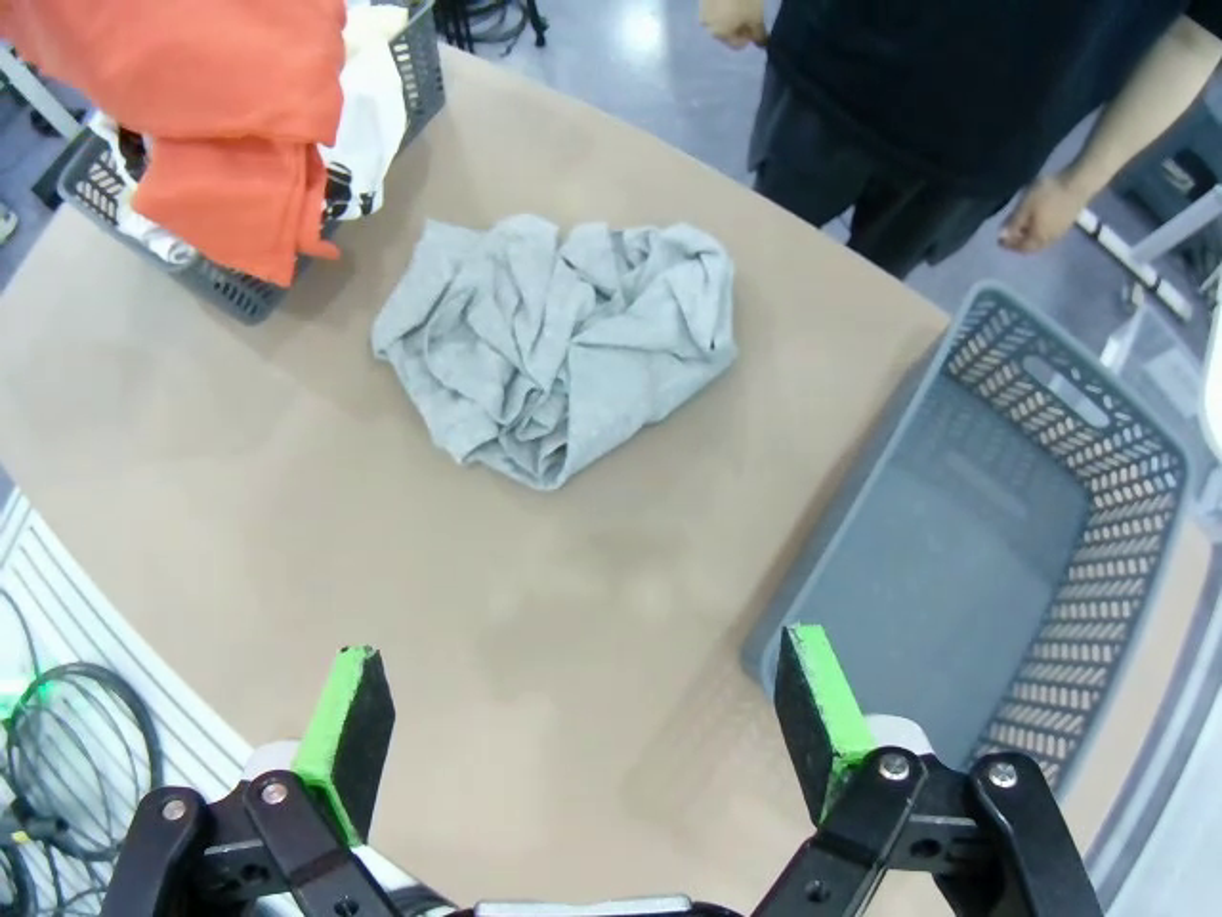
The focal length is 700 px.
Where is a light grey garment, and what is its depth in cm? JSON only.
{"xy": [564, 344], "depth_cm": 46.3}
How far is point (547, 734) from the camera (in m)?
0.460
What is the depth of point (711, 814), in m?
0.448
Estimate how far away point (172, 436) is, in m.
0.501
